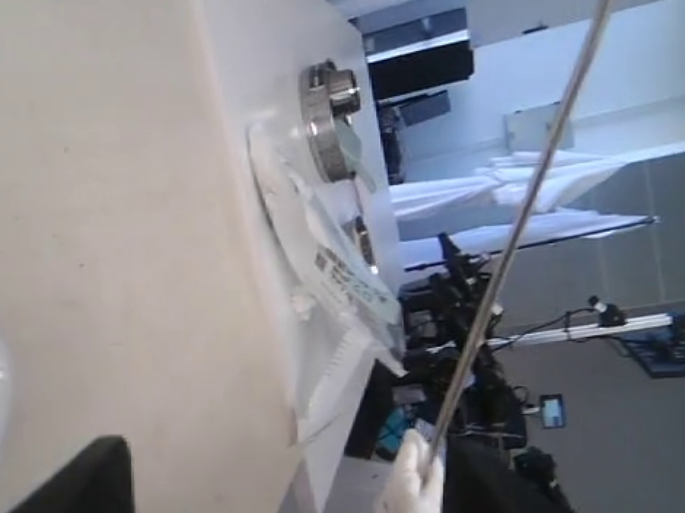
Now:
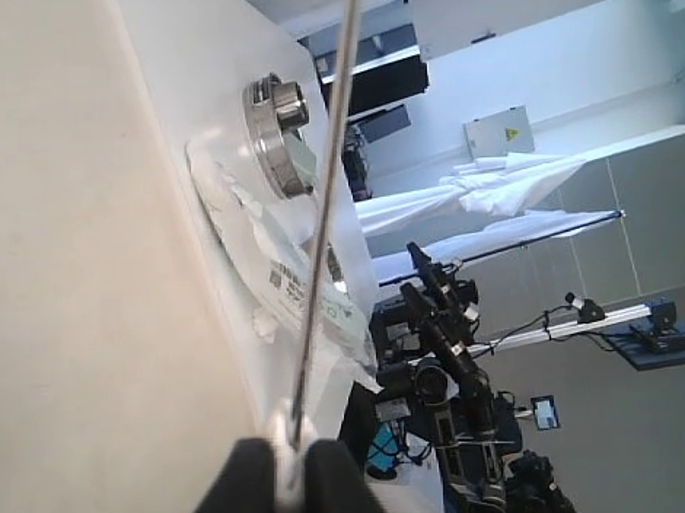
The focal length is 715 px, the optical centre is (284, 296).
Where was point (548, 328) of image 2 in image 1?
[569, 329]
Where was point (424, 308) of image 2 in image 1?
[450, 298]
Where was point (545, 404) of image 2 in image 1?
[553, 403]
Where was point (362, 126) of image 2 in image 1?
[402, 108]
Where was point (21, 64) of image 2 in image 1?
[115, 49]
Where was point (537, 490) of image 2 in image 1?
[537, 485]
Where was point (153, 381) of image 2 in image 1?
[205, 347]
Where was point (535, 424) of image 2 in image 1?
[541, 422]
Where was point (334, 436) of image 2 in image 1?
[353, 414]
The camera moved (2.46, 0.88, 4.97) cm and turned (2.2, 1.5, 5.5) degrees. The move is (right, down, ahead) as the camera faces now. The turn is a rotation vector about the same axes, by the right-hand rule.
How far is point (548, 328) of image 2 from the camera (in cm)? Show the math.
In image 1: (569, 329)
Lens distortion: small
Without the rotation = (569, 329) rotated by (-2.2, -1.5, -5.5) degrees = (551, 330)
Shift in x = 551 - 548 = 3 px, too small to triangulate
Estimated depth ≈ 165.3 cm
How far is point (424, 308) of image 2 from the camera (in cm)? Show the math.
In image 1: (450, 298)
Lens distortion: small
Without the rotation = (450, 298) rotated by (-2.2, -1.5, -5.5) degrees = (431, 310)
Shift in x = 431 - 424 = 7 px, too small to triangulate
Estimated depth ≈ 137.8 cm
